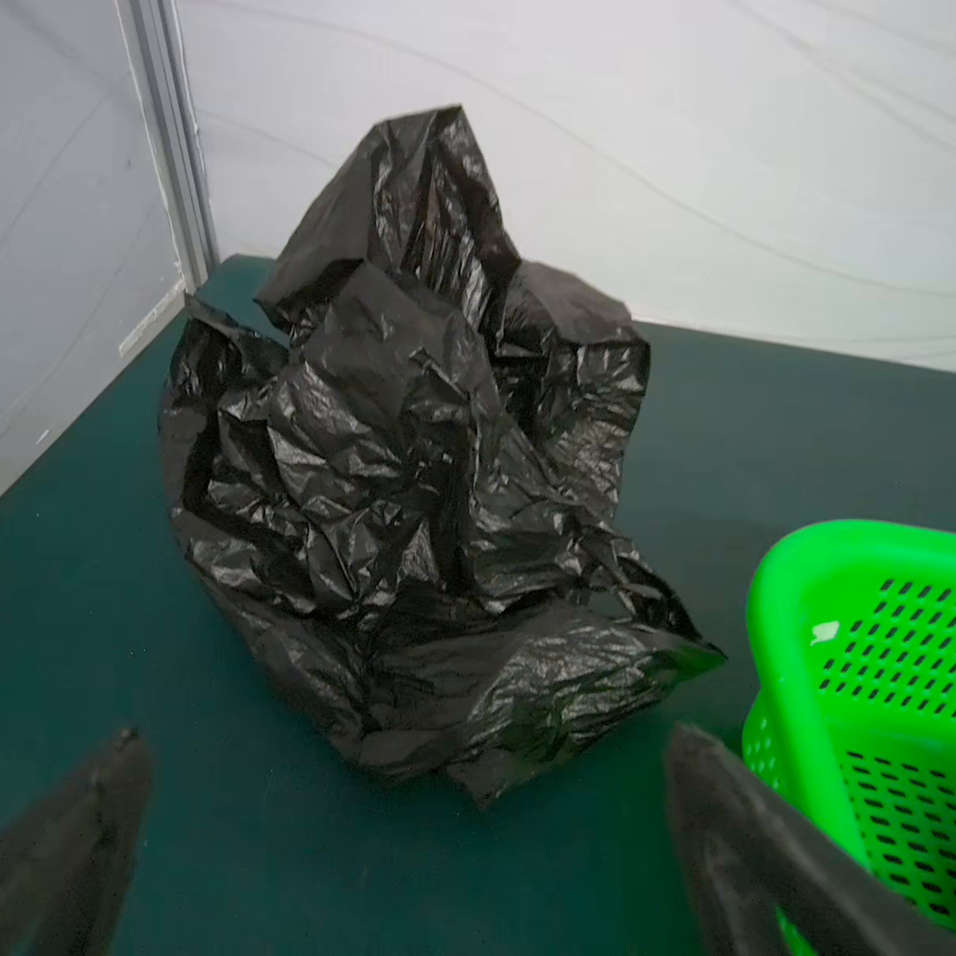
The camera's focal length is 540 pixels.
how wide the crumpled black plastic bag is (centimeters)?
22.2 centimetres, roughly.
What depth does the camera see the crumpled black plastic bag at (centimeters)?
Roughly 24.7 centimetres from the viewpoint.
